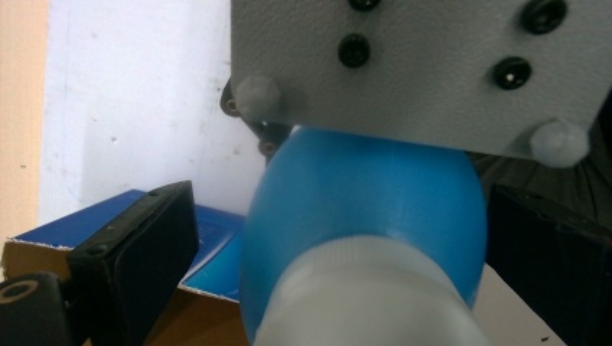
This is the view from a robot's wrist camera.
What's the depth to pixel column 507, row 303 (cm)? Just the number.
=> 42
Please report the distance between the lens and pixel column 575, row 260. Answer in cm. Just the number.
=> 8
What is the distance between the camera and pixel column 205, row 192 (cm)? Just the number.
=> 40
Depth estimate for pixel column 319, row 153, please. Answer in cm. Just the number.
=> 8
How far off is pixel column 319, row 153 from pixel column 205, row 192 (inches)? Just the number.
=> 14
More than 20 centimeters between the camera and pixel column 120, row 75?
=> yes
